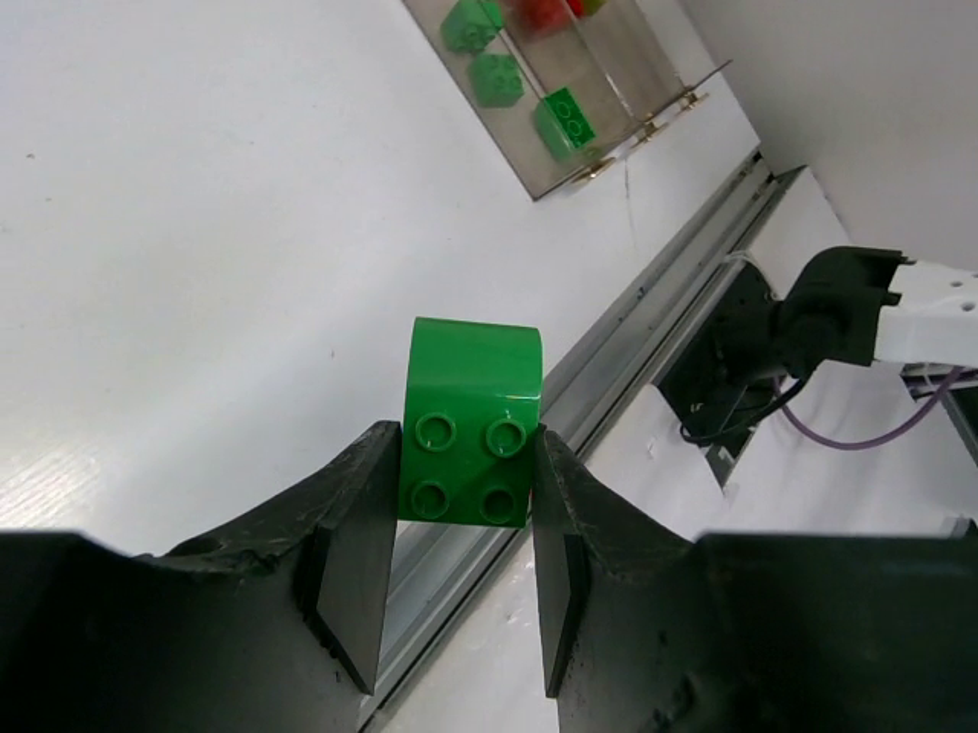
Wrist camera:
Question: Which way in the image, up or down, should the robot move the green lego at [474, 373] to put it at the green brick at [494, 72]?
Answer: up

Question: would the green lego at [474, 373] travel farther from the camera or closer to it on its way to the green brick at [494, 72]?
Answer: farther

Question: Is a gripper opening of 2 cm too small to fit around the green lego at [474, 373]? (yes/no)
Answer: yes

